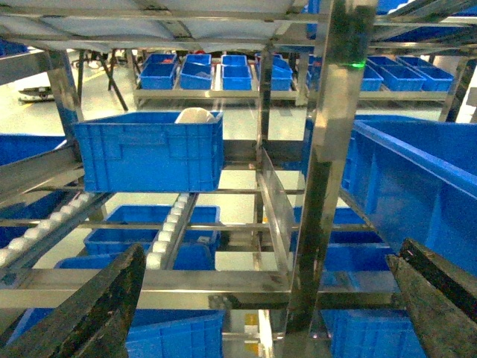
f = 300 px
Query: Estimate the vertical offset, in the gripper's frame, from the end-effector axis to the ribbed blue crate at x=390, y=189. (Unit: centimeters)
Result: The up/down move of the end effector in its own frame that lines it up with the ribbed blue crate at x=390, y=189 is 18.4 cm down.
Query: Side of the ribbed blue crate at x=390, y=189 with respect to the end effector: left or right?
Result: From the hand's current position, the ribbed blue crate at x=390, y=189 is to the right.
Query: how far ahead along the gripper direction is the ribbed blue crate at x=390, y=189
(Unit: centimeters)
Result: Measured along the approach axis, the fingertips are short of the ribbed blue crate at x=390, y=189 by 34.0 cm.
